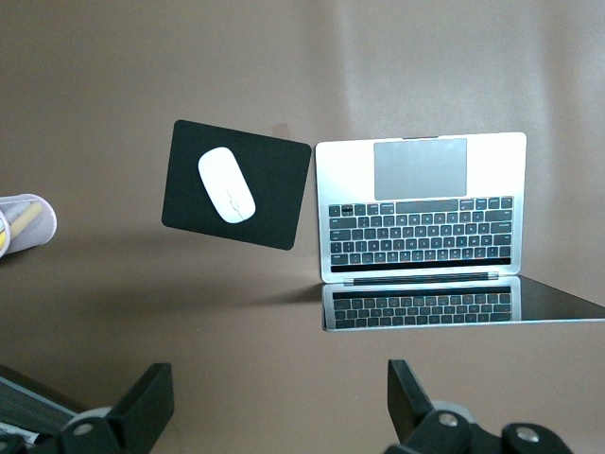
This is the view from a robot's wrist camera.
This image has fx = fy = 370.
* **the keyboard at <450, 232> distance (gripper tips):** 445 millimeters.
